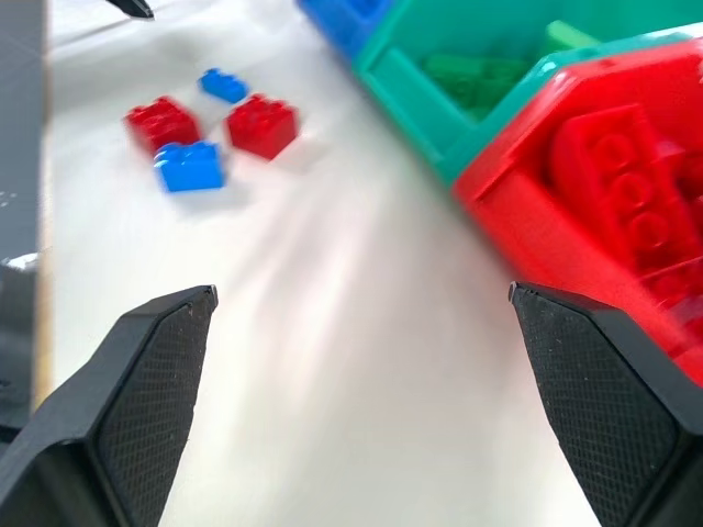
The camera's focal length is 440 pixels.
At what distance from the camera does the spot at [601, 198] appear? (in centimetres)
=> 15cm
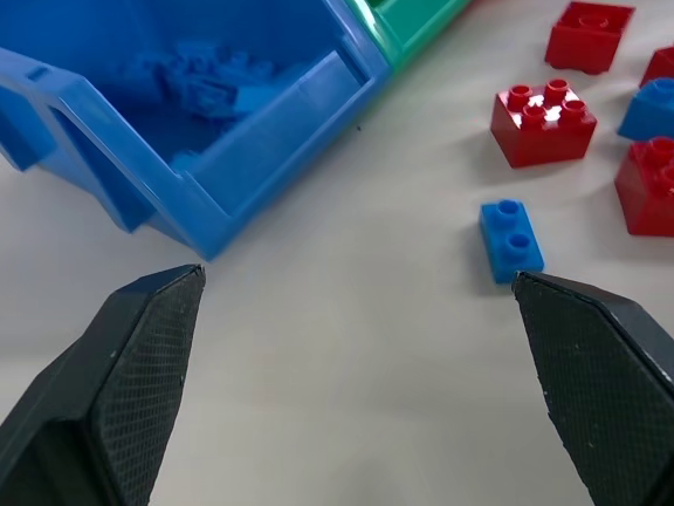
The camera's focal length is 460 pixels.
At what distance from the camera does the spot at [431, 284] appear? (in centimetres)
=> 16cm
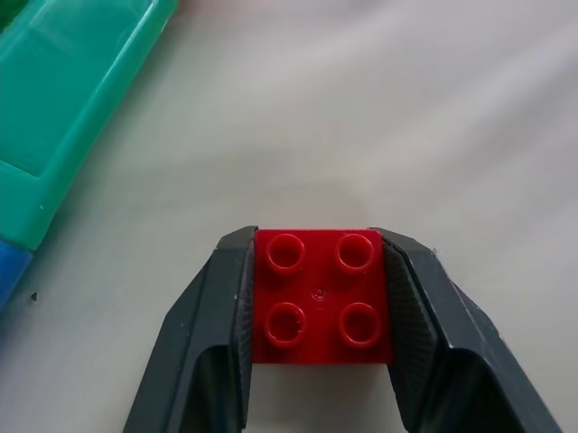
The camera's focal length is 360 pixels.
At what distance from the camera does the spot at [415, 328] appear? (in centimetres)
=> 7cm
